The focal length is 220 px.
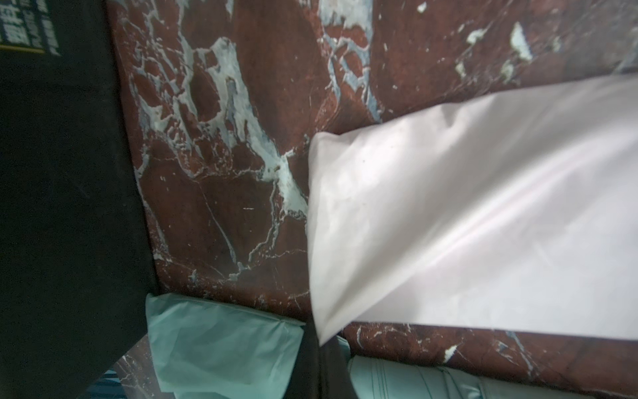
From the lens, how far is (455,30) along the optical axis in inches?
3.23

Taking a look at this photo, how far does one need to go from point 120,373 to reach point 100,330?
28.4cm

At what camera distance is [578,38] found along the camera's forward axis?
0.07 m

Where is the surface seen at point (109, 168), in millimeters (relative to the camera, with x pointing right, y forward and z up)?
(-140, 149, 19)

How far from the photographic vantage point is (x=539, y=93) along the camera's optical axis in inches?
3.08

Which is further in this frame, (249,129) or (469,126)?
(249,129)

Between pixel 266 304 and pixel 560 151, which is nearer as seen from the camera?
pixel 560 151

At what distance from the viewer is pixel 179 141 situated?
0.477 feet

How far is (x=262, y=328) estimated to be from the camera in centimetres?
15.3

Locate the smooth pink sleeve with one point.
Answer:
[466, 213]

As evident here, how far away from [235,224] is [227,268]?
4.0 cm

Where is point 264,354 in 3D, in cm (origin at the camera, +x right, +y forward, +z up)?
(-3.5, 14.5, -9.5)

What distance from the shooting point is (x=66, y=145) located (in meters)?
0.12

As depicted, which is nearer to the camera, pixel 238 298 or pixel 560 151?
pixel 560 151

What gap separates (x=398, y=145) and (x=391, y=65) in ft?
0.10

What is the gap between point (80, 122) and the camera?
12.9 cm

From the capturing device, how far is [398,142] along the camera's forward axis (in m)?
0.09

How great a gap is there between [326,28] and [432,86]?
0.165 ft
